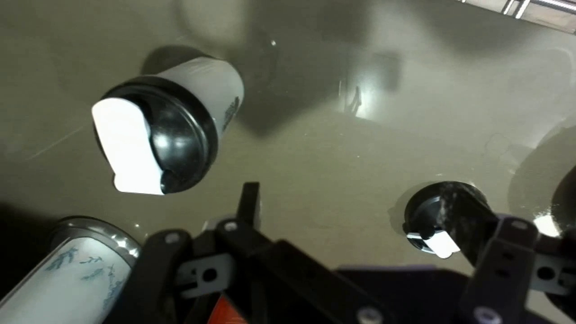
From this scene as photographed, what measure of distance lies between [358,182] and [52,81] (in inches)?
15.75

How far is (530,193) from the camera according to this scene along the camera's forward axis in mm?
378

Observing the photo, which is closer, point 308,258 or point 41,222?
point 308,258

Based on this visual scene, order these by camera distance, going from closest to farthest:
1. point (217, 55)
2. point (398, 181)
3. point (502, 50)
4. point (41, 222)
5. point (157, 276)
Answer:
1. point (157, 276)
2. point (502, 50)
3. point (217, 55)
4. point (398, 181)
5. point (41, 222)

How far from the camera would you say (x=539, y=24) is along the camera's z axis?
295mm

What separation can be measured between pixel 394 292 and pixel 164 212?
465mm

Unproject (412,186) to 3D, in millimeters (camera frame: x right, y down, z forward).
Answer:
(148, 28, 401)

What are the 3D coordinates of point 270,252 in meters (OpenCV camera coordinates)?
(-0.006, 0.025, 0.094)

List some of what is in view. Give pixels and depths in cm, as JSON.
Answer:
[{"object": "paper towels", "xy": [74, 276], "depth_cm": 47.2}, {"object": "loose lid", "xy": [422, 210], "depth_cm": 38.9}]

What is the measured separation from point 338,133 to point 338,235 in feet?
0.513

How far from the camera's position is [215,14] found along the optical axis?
338mm

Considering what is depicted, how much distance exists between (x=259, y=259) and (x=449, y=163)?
34.4cm

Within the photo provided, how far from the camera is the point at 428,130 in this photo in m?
0.362

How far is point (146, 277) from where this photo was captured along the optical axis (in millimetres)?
90

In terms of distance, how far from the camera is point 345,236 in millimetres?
459

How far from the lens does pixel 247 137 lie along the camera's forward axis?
1.330ft

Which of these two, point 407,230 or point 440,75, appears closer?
point 440,75

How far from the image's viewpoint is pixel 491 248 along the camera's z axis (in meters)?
0.096
